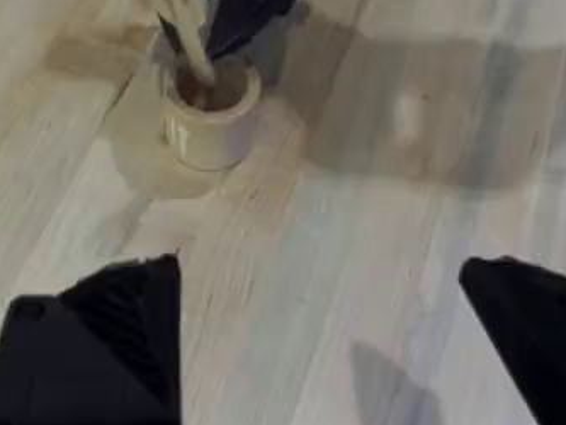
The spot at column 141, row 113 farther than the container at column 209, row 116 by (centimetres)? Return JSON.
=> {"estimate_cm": 6}
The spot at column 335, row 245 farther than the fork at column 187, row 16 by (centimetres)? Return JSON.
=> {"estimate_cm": 7}
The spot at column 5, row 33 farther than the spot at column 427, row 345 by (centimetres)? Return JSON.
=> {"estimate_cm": 6}
